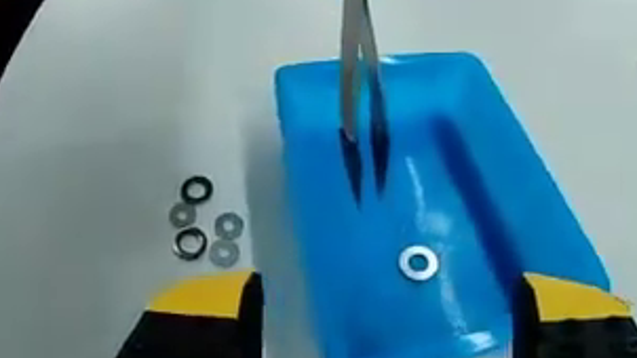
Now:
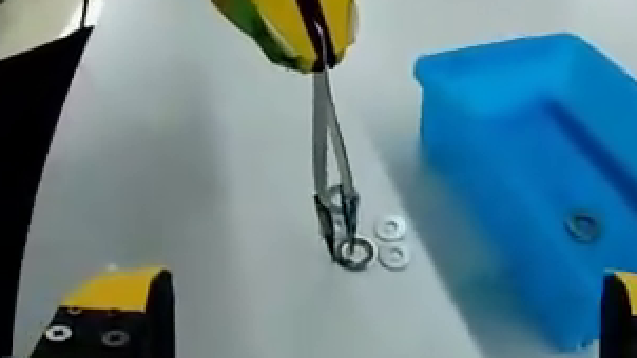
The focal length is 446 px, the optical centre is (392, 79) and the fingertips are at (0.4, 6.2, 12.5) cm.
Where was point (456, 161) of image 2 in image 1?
[295, 176]
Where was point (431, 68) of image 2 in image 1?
[292, 79]
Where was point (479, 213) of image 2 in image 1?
[305, 231]
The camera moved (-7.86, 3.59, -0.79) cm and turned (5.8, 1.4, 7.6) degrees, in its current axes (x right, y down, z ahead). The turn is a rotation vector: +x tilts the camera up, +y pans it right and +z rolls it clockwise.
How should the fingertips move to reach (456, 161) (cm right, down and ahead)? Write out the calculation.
In image 1: (295, 176)
Lens distortion: small
Corrected for the turn = (295, 176) rotated by (-5.8, -1.4, -7.6) degrees = (298, 238)
Shift in x = 298 - 456 = -158 px
Pixels from centre = 298 - 392 = -94 px
Depth = (focal length * move right - pixels from centre * move ahead) / shift = (446 * (-7.86) - (-94) * (-0.79)) / (-158) = (-3505.56 - 74.26) / (-158) = -3579.82 / (-158) = 22.7 cm
Right of the camera = (x - centre x) * depth / focal length = (456 - 392) * 22.7 / 446 = 3.3 cm
Down from the camera = (y - centre y) * depth / focal length = (161 - 79) * 22.7 / 446 = 4.2 cm
Offset = (right, down, depth) - fingertips = (3.3, 4.2, 22.7) - (0.4, 6.2, 12.5) = (2.9, -2.0, 10.2) cm
Would closing now pinch that exact spot? no
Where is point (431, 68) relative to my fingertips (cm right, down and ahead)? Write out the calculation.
In image 1: (292, 79)
Lens distortion: small
Corrected for the turn = (292, 79) rotated by (-5.8, -1.4, -7.6) degrees = (284, 138)
Shift in x = 284 - 431 = -147 px
Pixels from centre = 284 - 392 = -108 px
Depth = (focal length * move right - pixels from centre * move ahead) / shift = (446 * (-7.86) - (-108) * (-0.79)) / (-147) = (-3505.56 - 85.32) / (-147) = -3590.88 / (-147) = 24.4 cm
Right of the camera = (x - centre x) * depth / focal length = (431 - 392) * 24.4 / 446 = 2.1 cm
Down from the camera = (y - centre y) * depth / focal length = (68 - 79) * 24.4 / 446 = -0.6 cm
Offset = (right, down, depth) - fingertips = (2.1, -0.6, 24.4) - (0.4, 6.2, 12.5) = (1.7, -6.8, 11.9) cm
Would closing now pinch that exact spot? no
